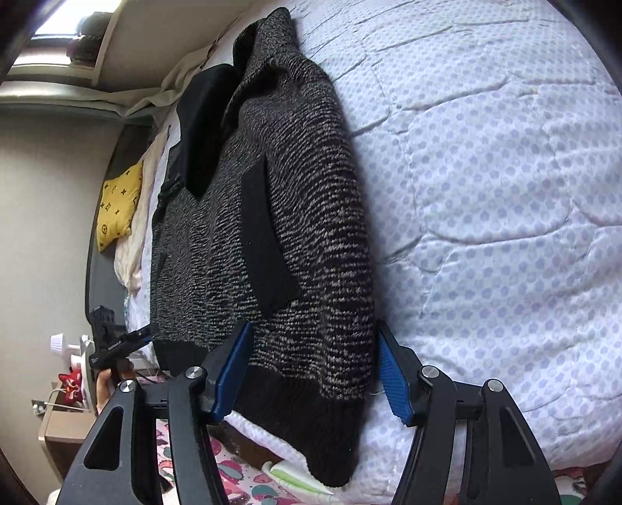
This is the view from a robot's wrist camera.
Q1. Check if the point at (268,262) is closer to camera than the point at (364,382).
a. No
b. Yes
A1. a

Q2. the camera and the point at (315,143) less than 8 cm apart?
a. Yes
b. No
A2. b

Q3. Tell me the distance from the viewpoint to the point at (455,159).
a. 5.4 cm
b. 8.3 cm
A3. b

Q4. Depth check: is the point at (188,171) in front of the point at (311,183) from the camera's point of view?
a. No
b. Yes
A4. a

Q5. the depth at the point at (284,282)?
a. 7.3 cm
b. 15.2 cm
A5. b

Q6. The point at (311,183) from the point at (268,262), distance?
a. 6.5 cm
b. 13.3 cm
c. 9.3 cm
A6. a

